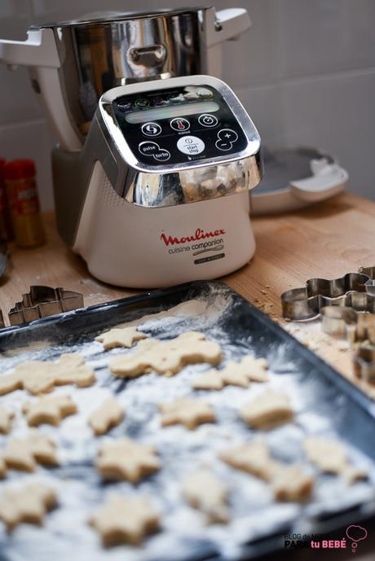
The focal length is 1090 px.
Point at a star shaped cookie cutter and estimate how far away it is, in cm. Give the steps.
Position in the image: (44, 304)
Edges: (8, 313), (81, 295)
Apparent size = √((81 − 8)² + (313 − 295)²) = 75 px
True size ≈ 8.1 cm
Distance from the camera = focal length × true size ÷ apparent size = 1090 × 8.1 ÷ 75 = 117.7 cm
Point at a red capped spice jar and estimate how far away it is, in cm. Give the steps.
Position in the image: (24, 203)
Edges: (17, 159), (31, 247)
Apparent size = √((31 − 17)² + (247 − 159)²) = 89 px
True size ≈ 11.1 cm
Distance from the camera = focal length × true size ÷ apparent size = 1090 × 11.1 ÷ 89 = 135.9 cm
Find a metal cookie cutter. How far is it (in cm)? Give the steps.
Position in the image: (328, 296)
Edges: (281, 304), (374, 291)
Apparent size = √((374 − 281)² + (304 − 291)²) = 94 px
True size ≈ 10.0 cm
Distance from the camera = focal length × true size ÷ apparent size = 1090 × 10.0 ÷ 94 = 116.0 cm
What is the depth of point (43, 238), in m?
1.40
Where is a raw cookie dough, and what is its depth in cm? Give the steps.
Position in the image: (166, 355)
Edges: (109, 366), (218, 345)
Apparent size = √((218 − 109)² + (366 − 345)²) = 111 px
True size ≈ 10.8 cm
Distance from the camera = focal length × true size ÷ apparent size = 1090 × 10.8 ÷ 111 = 106.1 cm
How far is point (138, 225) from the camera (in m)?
1.18
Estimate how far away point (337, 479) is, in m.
0.89
